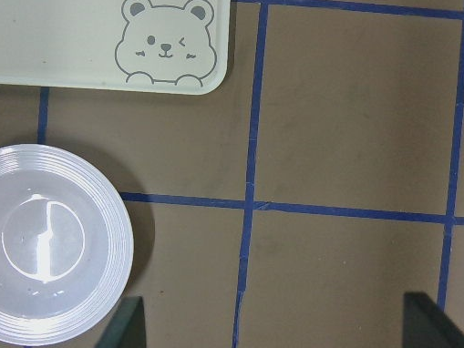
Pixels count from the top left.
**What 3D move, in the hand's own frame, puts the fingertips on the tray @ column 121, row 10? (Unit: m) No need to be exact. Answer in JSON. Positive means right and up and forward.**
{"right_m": -0.15, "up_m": 0.19, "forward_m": 0.34}

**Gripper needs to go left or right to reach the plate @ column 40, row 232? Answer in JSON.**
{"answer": "left"}

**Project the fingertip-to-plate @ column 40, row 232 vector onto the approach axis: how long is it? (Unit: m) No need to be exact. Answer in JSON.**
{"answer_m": 0.32}

